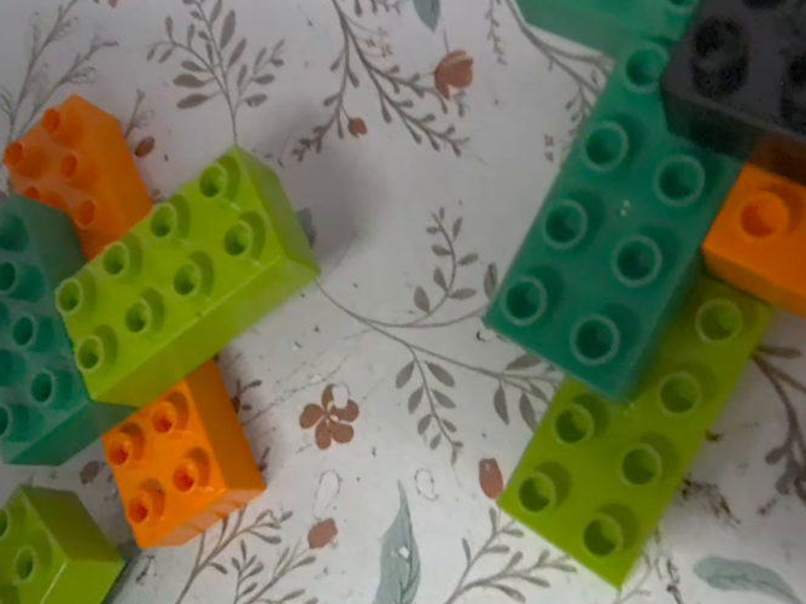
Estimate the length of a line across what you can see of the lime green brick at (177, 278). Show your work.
Real size ~ 3.6 cm
Endpoints: (137, 226), (227, 342)
Size in pixels = sqrt((227 - 137)**2 + (342 - 226)**2) = 147 px
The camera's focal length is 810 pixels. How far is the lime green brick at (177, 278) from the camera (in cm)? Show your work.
Distance = focal length * real size / size in pixels = 810 * 3.6 / 147 = 19.8 cm
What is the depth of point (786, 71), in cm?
13.0
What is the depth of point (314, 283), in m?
0.23
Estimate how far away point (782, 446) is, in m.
0.18
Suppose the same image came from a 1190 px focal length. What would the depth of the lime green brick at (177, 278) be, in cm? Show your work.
Distance = focal length * real size / size in pixels = 1190 * 3.6 / 147 = 29.1 cm
